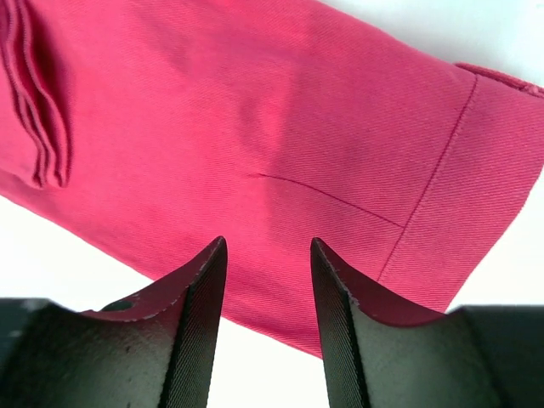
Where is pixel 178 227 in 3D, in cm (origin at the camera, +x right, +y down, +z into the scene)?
(-6.8, 1.7, 24.1)

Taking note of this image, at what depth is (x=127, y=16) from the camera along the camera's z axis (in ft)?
0.669

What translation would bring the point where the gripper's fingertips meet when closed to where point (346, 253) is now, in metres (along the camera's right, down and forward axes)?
(0.047, 0.013, 0.054)

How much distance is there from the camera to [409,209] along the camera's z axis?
18.6 centimetres

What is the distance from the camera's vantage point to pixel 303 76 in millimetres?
187

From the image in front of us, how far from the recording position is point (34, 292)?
321mm

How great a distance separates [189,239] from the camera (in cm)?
24.0

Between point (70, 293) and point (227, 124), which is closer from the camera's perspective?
point (227, 124)

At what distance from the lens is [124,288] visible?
28.8cm

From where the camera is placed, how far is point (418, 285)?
19.8 cm

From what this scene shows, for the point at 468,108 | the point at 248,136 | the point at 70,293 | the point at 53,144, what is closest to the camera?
the point at 468,108

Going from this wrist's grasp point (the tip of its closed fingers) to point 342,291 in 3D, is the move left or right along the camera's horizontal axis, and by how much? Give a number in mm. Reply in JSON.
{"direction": "right", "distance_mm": 21}

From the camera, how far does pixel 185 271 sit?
0.101 metres

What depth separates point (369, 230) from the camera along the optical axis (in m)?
0.196

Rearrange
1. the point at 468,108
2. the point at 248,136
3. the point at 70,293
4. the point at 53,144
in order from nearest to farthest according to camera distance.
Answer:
the point at 468,108 < the point at 248,136 < the point at 53,144 < the point at 70,293

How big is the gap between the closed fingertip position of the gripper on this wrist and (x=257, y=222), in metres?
0.071

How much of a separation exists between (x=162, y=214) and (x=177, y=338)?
0.181m

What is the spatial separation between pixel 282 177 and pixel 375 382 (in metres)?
0.151

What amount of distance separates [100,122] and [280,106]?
0.136 m

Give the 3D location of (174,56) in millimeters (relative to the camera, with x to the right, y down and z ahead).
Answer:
(-61, -90, 203)

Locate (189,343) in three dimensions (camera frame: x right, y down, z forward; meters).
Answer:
(-0.021, 0.034, 0.081)

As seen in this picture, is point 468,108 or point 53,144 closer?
point 468,108

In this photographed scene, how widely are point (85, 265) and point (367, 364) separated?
0.988 ft

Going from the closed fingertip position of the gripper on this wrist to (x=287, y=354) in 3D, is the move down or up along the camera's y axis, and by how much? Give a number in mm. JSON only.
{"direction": "down", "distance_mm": 100}

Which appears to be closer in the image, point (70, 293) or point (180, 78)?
point (180, 78)

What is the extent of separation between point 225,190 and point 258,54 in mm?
85

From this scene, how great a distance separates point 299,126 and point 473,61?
10.1cm
